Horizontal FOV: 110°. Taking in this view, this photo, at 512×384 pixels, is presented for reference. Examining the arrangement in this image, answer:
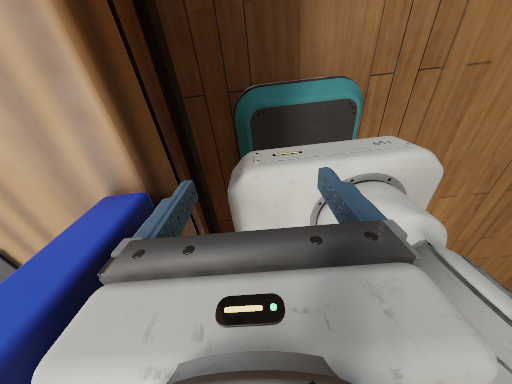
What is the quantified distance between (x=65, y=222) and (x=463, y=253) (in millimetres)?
2267

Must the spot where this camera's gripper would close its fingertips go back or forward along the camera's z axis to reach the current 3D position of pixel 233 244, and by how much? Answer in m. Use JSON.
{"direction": "back", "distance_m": 0.092}

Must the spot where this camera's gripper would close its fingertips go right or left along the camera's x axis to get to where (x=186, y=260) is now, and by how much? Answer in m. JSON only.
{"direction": "left", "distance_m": 0.026}

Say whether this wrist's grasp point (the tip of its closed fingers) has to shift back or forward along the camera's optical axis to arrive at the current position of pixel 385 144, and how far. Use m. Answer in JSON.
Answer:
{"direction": "forward", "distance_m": 0.125}

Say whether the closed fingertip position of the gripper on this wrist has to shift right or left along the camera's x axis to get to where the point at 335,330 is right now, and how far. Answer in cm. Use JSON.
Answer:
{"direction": "right", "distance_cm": 1.9}

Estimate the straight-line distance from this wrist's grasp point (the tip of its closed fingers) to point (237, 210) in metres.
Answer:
0.14

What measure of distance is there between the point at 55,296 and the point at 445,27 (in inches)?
47.32

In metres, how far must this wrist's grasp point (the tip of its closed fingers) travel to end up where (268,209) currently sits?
0.14

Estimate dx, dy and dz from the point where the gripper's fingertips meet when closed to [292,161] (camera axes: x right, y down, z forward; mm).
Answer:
(55, -39, 109)

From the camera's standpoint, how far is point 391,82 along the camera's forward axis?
0.77m

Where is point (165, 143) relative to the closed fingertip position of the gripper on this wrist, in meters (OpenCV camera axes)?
(-0.086, -0.038, 0.007)

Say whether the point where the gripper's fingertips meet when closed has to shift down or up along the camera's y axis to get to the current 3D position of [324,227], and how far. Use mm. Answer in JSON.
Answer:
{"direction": "down", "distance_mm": 22}

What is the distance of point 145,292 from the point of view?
5.7cm

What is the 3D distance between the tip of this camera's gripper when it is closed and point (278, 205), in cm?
14.3

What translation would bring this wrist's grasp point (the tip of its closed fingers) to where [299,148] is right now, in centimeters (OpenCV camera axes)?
(7.6, -6.8, 14.8)

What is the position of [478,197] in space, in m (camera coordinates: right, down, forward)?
(1.399, 0.035, 1.131)

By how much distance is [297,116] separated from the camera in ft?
1.87

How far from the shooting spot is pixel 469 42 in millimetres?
708

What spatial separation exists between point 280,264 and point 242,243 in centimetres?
1.8

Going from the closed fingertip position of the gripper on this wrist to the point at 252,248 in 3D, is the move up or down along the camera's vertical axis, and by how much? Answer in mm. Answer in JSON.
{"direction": "down", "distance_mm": 29}
